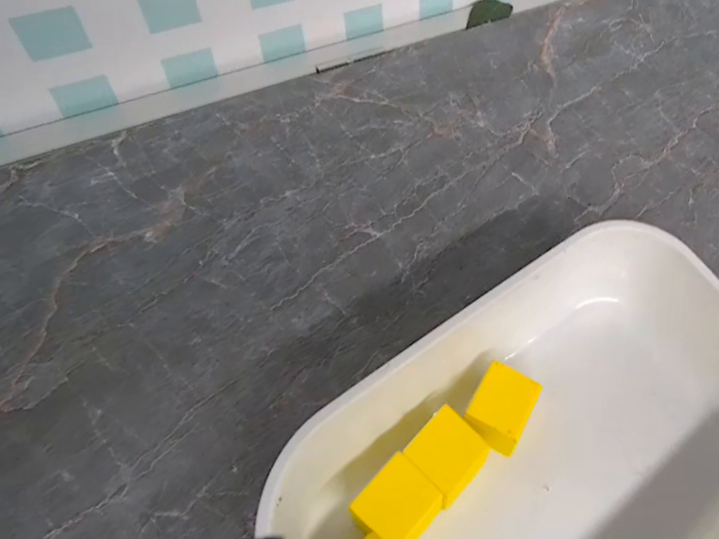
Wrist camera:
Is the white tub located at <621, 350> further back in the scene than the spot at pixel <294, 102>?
nope
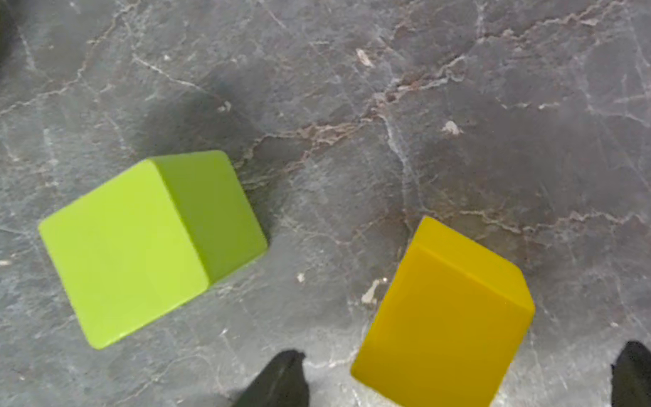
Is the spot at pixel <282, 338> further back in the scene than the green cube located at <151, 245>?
yep
